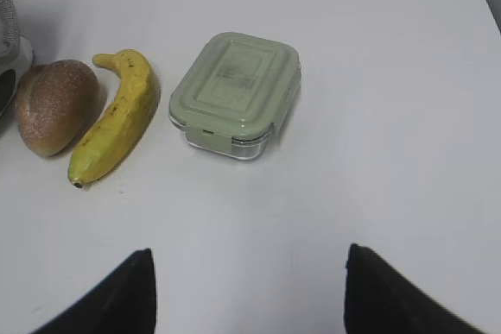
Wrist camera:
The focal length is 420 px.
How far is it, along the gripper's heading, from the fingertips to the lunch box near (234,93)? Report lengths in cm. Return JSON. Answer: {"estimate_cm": 30.8}
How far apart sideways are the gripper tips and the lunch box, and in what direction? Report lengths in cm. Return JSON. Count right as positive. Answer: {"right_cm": -0.9}
